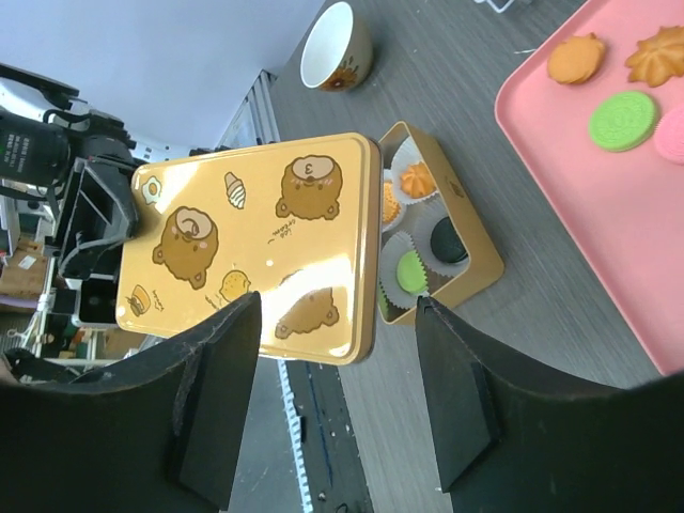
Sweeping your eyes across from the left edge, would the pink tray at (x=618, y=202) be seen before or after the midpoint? after
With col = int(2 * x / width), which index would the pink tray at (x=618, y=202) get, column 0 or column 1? column 1
